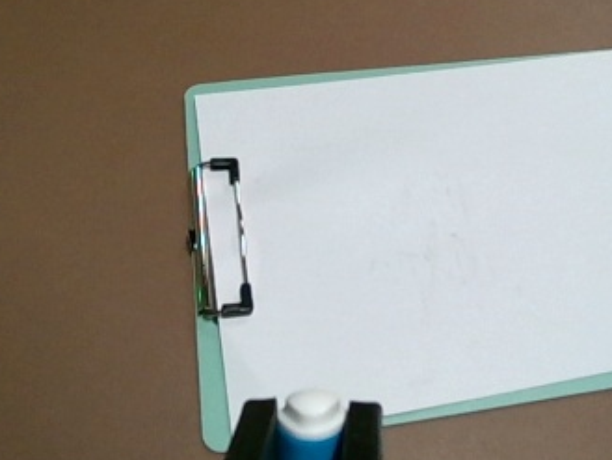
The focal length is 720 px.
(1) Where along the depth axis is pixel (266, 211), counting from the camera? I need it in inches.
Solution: 15.7 inches
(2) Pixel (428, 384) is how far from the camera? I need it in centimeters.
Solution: 34.7 centimeters
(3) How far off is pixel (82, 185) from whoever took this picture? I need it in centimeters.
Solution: 41.0 centimeters
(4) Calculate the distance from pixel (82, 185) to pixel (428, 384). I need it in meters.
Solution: 0.217 meters
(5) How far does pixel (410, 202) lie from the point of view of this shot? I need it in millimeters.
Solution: 401 millimeters
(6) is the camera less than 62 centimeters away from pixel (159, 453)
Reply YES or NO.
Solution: YES
